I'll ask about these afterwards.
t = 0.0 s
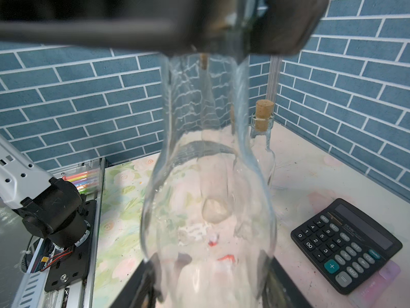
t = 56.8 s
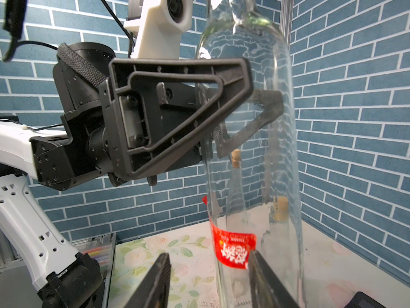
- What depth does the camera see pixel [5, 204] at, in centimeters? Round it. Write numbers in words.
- twenty-nine centimetres
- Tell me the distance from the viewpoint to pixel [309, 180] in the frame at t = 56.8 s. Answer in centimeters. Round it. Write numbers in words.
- seventy-two centimetres
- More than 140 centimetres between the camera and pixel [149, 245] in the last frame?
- no
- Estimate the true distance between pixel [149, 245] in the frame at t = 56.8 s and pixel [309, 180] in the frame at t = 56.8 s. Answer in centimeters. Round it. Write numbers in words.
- sixty-seven centimetres
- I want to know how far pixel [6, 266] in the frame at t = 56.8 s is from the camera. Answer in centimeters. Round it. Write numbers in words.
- fifty centimetres
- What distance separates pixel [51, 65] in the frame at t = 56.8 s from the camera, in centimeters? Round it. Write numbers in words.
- fifty centimetres
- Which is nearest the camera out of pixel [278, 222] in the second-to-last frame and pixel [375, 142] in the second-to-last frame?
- pixel [278, 222] in the second-to-last frame
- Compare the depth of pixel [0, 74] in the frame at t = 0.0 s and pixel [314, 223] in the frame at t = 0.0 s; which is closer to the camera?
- pixel [314, 223] in the frame at t = 0.0 s
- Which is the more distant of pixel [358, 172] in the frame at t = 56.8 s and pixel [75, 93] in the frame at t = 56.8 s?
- pixel [358, 172] in the frame at t = 56.8 s
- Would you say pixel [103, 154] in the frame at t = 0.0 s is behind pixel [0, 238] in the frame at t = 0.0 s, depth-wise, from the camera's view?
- yes
